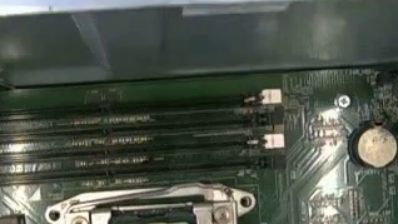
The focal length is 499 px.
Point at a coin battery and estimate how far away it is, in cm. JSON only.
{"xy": [375, 145], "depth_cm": 24.3}
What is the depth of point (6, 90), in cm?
23.9
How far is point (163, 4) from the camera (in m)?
0.10
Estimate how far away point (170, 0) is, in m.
0.10
